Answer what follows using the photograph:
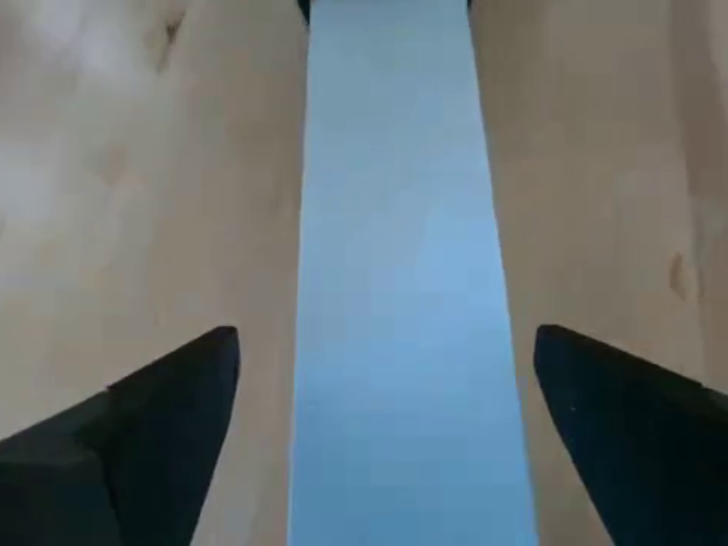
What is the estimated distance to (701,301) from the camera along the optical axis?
0.533ft

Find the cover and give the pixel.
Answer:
(401, 228)

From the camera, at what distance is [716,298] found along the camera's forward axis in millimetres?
163

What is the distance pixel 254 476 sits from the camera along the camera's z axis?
152 millimetres

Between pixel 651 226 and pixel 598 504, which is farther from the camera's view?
pixel 651 226

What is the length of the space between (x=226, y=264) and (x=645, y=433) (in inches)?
5.71

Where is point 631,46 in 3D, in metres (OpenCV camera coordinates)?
(0.110, -0.094, 0.207)

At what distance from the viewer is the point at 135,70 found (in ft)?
0.745

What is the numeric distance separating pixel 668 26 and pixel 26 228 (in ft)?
0.915

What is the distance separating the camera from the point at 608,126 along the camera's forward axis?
19.2 cm

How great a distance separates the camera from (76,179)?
20.5cm

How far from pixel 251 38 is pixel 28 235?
13.1 cm

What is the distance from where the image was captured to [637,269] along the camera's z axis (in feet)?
0.554

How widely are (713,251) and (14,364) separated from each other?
0.813 ft

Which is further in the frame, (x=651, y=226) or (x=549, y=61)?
(x=549, y=61)

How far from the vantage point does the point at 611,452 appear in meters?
0.083

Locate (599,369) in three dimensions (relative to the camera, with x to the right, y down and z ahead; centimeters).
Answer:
(4.0, 1.6, 8.6)

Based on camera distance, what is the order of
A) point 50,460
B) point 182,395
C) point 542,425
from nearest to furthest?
point 50,460, point 182,395, point 542,425
